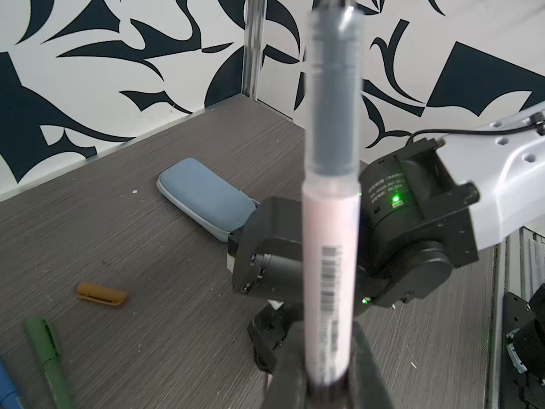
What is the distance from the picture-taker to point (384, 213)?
0.184 meters

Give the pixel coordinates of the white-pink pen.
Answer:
[328, 249]

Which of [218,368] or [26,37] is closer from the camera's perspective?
[218,368]

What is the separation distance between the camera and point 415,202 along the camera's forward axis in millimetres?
172

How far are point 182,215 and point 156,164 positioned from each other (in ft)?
0.442

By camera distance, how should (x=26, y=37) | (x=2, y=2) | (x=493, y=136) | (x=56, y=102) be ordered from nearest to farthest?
(x=493, y=136) < (x=2, y=2) < (x=26, y=37) < (x=56, y=102)

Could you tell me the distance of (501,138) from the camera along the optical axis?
0.160 meters

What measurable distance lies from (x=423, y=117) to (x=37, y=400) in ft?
2.364

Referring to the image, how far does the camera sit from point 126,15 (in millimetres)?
533

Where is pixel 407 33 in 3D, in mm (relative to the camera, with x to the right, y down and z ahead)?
(279, -332, 542)

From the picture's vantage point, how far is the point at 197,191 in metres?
0.508

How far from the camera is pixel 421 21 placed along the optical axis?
0.515 meters

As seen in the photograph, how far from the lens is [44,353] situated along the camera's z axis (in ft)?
1.221

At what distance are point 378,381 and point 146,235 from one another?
1.561 ft

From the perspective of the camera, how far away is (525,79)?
0.457 meters

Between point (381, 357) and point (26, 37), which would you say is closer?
point (381, 357)

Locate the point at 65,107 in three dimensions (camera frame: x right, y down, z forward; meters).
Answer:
(-0.336, -0.155, 0.541)

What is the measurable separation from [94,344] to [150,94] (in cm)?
45.0
